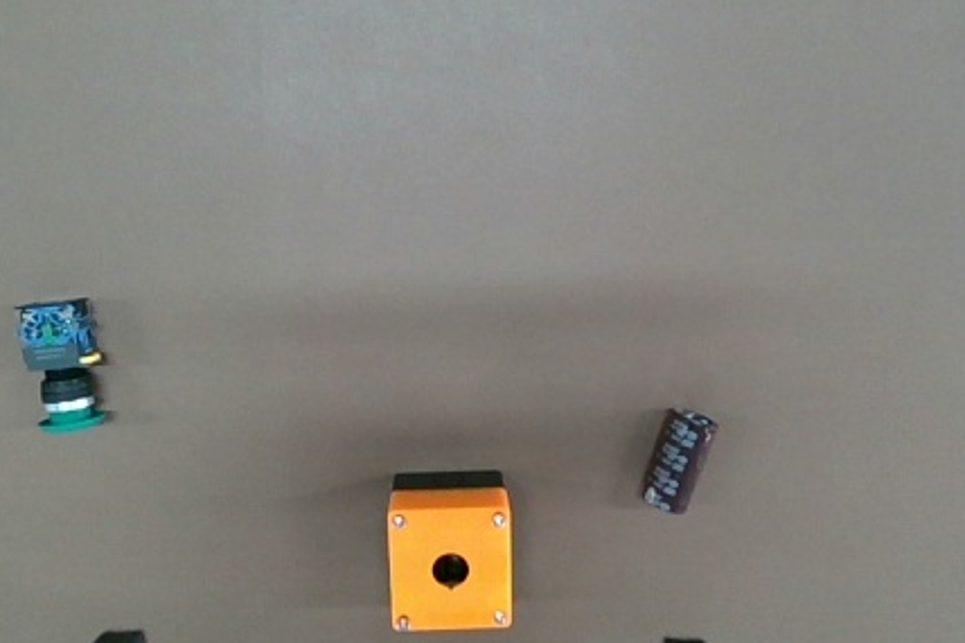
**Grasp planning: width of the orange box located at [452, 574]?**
72 mm

